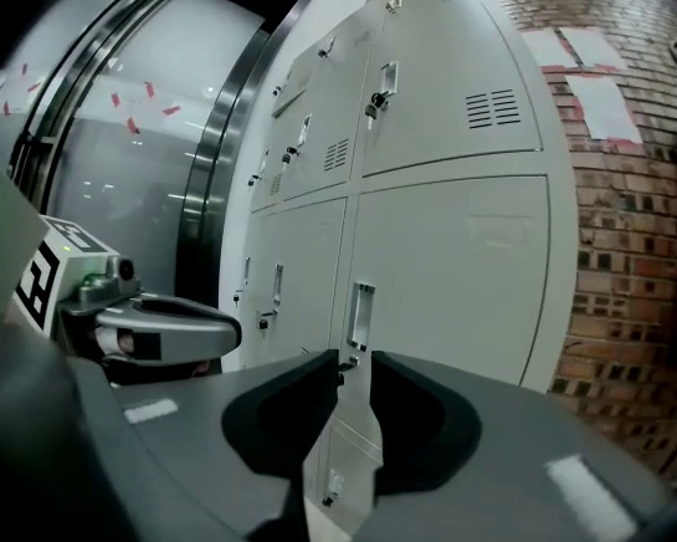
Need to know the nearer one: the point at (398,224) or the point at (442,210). point at (442,210)
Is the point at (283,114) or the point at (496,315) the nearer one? point at (496,315)
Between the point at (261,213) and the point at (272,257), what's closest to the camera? point at (272,257)
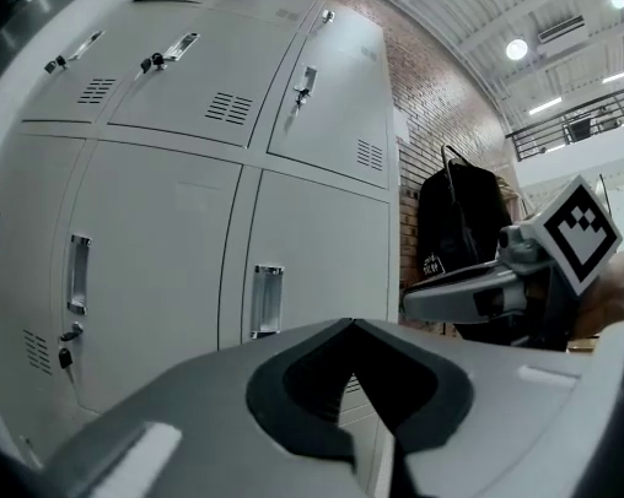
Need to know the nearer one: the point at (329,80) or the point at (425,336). point at (425,336)
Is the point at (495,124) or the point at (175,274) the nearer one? point at (175,274)
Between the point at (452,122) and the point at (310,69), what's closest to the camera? point at (310,69)
